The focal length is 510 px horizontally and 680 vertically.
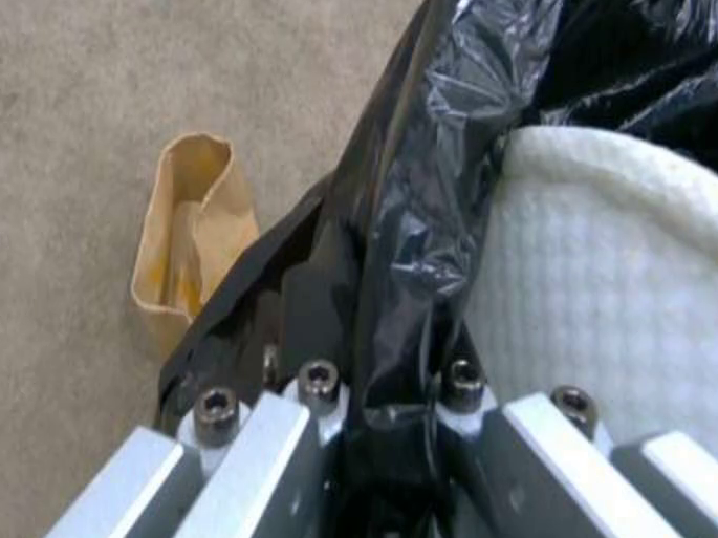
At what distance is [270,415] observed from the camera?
0.276 ft

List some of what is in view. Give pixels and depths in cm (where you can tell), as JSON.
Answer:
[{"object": "white slipper", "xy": [646, 278]}, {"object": "brown paper bag", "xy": [191, 231], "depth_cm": 49.2}, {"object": "crinkly black bag", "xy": [479, 69], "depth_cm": 11.5}]

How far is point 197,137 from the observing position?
490 millimetres

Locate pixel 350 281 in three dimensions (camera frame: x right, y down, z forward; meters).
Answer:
(-0.002, 0.002, 0.114)

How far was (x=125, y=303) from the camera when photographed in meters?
0.48

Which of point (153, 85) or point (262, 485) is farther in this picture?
point (153, 85)

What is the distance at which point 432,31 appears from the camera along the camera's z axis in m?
0.12

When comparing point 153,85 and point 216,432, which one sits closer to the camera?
point 216,432

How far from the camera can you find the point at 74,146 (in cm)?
52.2

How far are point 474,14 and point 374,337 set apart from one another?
2.37 inches

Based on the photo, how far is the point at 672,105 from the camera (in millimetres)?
150

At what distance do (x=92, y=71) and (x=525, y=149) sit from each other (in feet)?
1.90

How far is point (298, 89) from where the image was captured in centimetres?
66.8

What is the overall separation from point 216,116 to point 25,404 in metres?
0.31

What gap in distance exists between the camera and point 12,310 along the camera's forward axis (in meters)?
0.44

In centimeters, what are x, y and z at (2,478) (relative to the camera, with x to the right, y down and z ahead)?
(-28.6, 12.7, 38.9)

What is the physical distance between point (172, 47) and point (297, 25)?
179 mm
